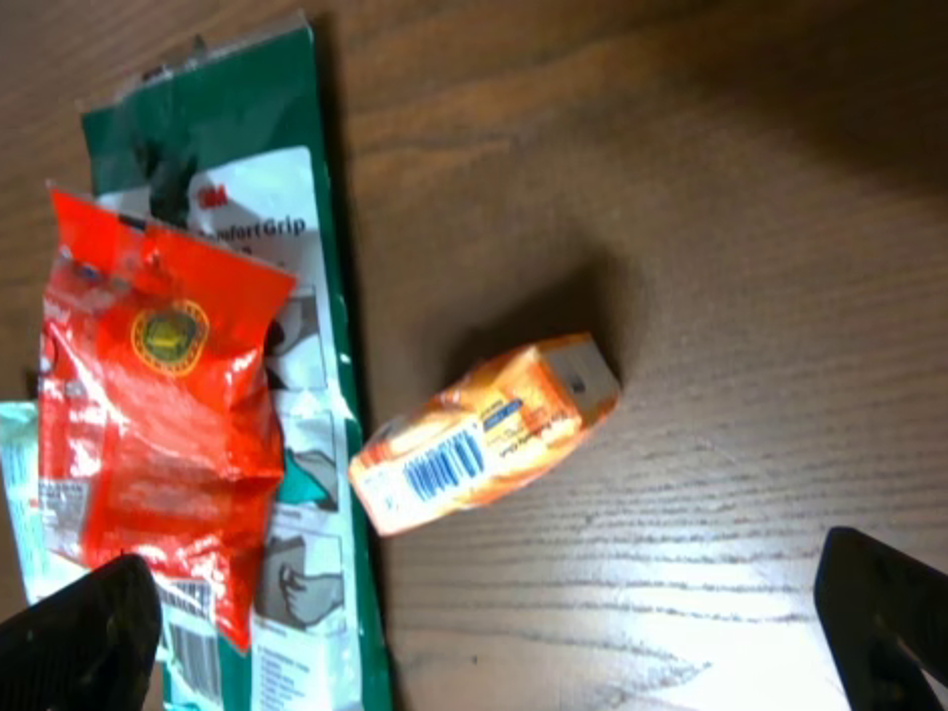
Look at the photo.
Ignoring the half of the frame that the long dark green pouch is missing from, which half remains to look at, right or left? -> Left
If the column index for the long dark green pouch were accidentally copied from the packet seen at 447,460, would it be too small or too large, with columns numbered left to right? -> Too large
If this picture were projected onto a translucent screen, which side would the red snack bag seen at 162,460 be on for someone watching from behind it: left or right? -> Right
